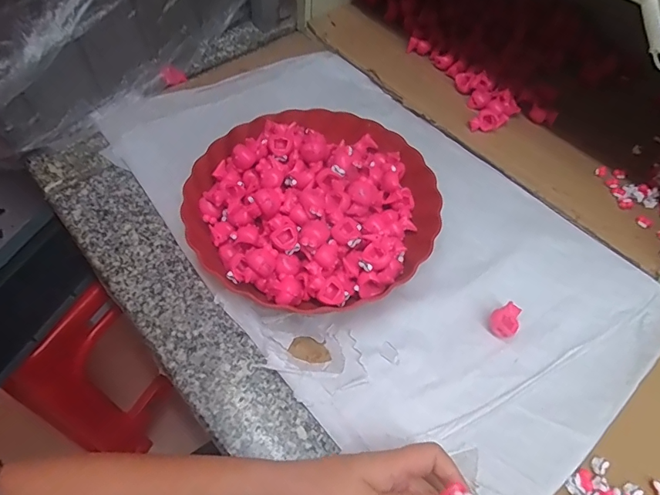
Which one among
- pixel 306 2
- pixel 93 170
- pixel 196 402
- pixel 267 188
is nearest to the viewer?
pixel 196 402

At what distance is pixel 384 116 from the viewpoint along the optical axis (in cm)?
54.8

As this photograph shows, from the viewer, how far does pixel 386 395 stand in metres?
0.37

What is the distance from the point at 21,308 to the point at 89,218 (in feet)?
0.64

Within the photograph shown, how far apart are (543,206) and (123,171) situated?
470 mm

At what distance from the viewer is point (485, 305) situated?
41.8 centimetres

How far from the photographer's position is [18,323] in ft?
1.88

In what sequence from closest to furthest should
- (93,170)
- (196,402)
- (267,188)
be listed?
(196,402), (267,188), (93,170)

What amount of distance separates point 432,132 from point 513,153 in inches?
3.87

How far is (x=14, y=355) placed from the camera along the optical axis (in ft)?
2.00

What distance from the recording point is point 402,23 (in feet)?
2.13

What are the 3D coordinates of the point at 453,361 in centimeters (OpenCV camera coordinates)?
(10.9, 10.0, 38.9)

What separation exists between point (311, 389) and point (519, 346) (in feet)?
0.62

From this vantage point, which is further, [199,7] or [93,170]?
[199,7]

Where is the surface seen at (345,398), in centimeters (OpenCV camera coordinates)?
(1.3, 12.6, 37.0)

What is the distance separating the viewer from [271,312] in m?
0.40

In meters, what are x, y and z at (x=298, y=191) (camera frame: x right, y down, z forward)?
(-0.030, -0.053, 0.418)

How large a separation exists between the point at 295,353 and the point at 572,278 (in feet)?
0.92

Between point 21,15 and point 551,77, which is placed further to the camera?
point 551,77

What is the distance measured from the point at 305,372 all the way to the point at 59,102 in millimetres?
400

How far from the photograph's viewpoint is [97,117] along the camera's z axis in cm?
51.8

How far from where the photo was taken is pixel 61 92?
0.48 metres

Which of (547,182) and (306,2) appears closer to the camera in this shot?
(547,182)
